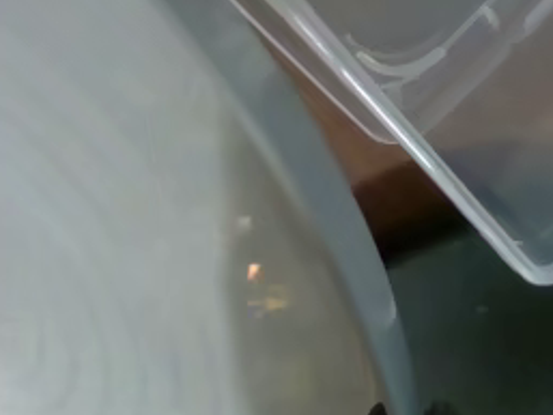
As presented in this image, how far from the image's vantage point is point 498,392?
0.42 m

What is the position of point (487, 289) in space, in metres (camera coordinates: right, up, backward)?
(0.112, -0.044, -0.360)

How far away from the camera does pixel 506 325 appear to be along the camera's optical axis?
38.4 cm

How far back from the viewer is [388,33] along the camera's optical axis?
258 millimetres

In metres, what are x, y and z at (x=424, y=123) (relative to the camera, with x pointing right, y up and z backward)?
(0.061, 0.035, -0.282)

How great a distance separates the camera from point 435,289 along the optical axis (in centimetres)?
34.3

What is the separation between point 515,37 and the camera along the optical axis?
0.890ft

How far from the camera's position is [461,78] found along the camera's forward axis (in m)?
0.28

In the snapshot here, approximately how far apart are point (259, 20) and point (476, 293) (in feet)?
0.64

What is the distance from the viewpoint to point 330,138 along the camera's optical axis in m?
0.28

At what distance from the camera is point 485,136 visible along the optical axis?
0.26 m

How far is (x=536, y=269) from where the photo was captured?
196mm

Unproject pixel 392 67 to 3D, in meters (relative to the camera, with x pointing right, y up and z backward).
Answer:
(0.045, 0.054, -0.265)

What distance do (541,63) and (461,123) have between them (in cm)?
4.0
